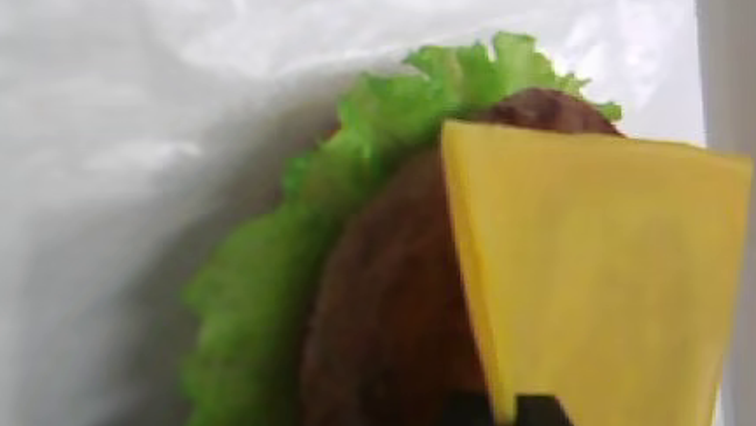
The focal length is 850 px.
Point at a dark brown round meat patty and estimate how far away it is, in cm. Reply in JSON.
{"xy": [391, 346], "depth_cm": 12.5}
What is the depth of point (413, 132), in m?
0.14
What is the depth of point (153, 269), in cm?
14.7
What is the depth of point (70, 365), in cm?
14.1
